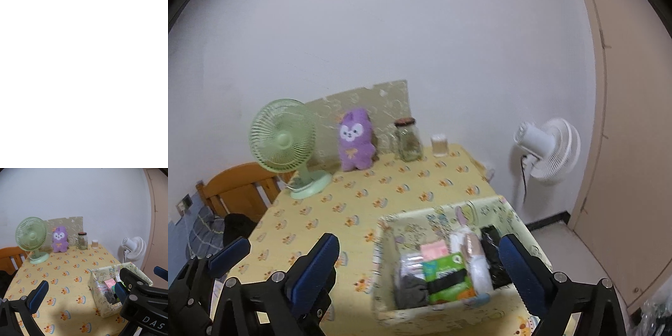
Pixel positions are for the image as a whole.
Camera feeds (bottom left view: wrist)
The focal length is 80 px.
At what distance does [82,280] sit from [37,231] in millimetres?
378

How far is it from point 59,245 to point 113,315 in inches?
23.12

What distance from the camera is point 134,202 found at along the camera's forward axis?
2.325 ft

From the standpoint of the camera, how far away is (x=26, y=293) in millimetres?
263

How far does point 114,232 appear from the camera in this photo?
0.816 meters

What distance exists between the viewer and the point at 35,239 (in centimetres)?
41.4

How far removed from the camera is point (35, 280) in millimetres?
350

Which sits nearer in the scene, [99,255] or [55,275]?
[55,275]

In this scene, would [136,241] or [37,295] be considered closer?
[37,295]

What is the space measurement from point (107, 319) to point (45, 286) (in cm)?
23.2

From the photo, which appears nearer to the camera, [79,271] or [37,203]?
[79,271]

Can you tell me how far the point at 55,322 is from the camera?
16.8cm

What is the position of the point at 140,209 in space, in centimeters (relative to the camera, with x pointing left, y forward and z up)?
(-76.3, 75.6, 59.7)

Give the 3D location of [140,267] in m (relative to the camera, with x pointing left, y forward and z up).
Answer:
(-1.030, 1.153, -0.247)

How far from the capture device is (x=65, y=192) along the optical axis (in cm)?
54.6

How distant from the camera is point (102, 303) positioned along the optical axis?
17.1cm

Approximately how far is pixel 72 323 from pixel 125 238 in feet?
2.666
